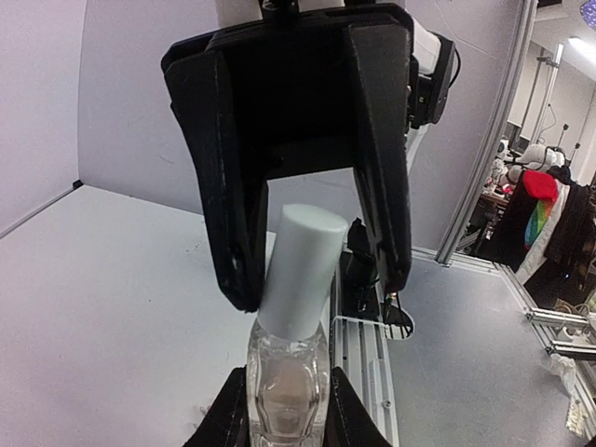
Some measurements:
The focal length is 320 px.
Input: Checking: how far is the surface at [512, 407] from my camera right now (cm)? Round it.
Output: The depth is 37 centimetres.
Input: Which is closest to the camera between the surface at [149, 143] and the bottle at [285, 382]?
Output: The bottle at [285, 382] is nearer the lens.
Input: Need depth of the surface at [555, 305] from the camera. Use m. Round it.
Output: About 1.14 metres.
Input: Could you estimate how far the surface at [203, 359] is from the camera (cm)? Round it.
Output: I'd say 41 centimetres.
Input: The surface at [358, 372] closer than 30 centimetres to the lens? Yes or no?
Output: no
